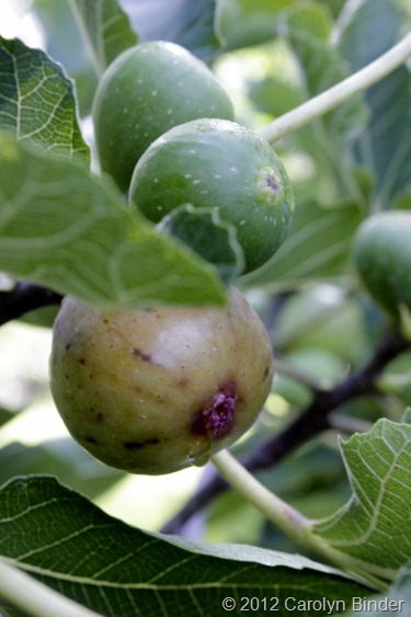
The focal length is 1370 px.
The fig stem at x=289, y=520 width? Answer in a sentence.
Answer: The real width of the fig stem at x=289, y=520 is roughly 5 millimetres.
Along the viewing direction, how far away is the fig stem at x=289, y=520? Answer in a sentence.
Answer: From where the picture was taken, the fig stem at x=289, y=520 is about 289 millimetres away.
